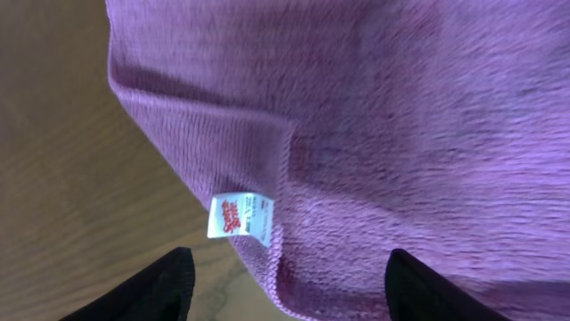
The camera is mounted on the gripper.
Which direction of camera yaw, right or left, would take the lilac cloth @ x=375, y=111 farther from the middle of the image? left
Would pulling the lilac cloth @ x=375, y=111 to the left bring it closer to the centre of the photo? yes
